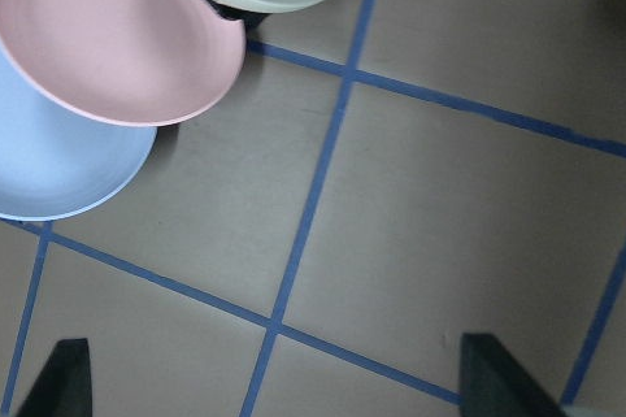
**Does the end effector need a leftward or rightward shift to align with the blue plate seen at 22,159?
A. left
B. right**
A

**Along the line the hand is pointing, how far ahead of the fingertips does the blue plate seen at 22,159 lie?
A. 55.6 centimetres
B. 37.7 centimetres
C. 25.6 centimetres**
B

